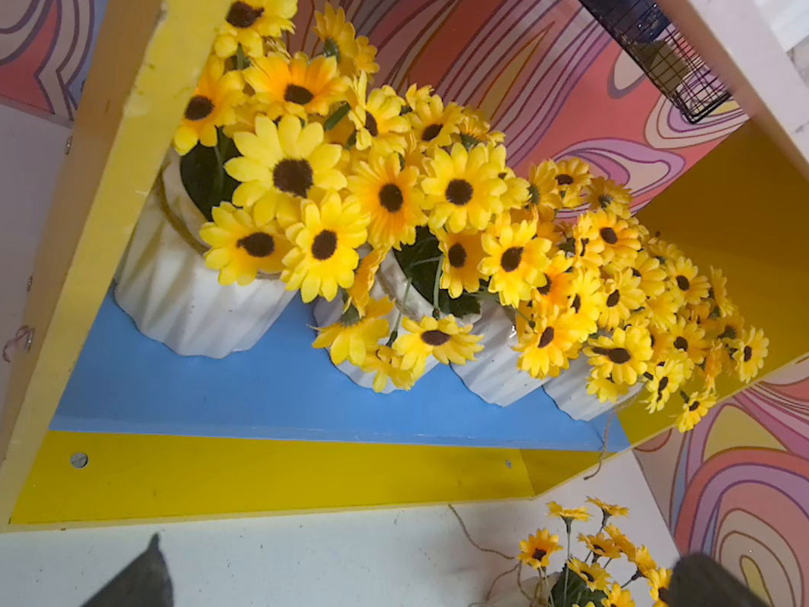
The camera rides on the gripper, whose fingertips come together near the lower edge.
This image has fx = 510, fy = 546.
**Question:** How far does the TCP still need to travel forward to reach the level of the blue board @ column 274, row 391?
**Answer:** 6.9 in

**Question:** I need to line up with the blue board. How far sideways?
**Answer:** left by 3.2 in

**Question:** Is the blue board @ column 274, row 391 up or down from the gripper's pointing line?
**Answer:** down

